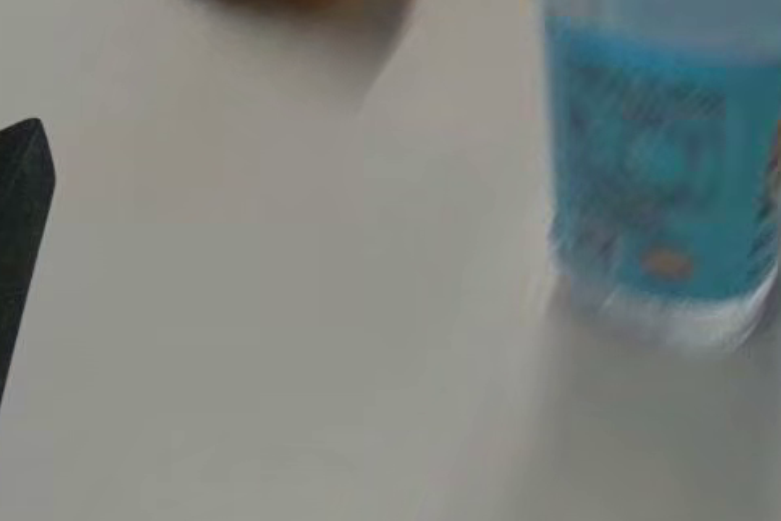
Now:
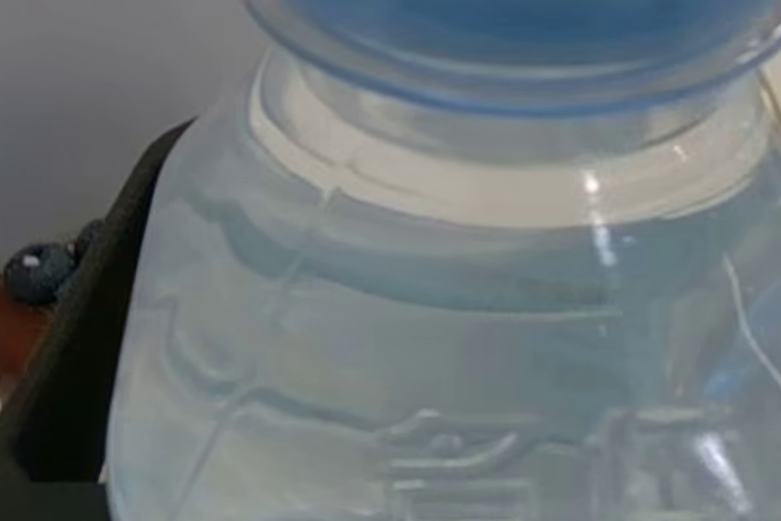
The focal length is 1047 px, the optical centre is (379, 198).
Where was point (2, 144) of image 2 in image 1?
out of view
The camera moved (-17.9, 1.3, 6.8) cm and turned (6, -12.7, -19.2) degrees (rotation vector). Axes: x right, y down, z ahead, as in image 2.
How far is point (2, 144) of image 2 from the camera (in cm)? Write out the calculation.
Match in image 1: out of view, so can't triangulate
Depth by eye ~ 25.3 cm
